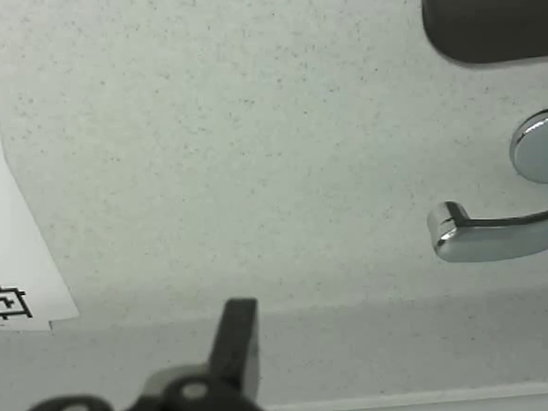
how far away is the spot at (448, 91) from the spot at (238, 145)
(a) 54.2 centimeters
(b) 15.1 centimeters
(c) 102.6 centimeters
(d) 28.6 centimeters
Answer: b
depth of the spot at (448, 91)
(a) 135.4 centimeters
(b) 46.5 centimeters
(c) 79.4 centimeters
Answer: b
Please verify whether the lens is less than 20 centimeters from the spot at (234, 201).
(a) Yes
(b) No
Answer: b
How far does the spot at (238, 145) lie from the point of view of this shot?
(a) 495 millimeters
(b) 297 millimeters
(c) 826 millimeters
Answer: a
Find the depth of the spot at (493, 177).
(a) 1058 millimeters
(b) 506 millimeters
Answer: b
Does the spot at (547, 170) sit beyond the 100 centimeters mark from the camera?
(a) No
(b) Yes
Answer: a
